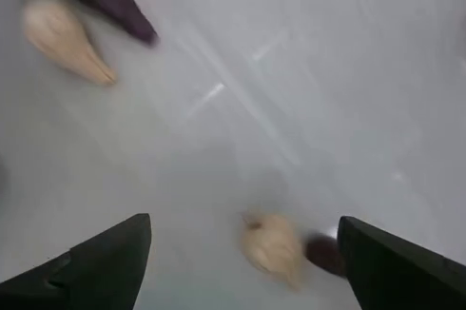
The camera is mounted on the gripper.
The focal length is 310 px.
> Which of the dark purple eggplant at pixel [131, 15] or the pale cream garlic bulb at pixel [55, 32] would a right-to-left scan of the image pass over second?
The pale cream garlic bulb
> To crop this photo so the pale cream garlic bulb stays in but the dark purple eggplant is cut off, which side should I trim from, right or left?
Right
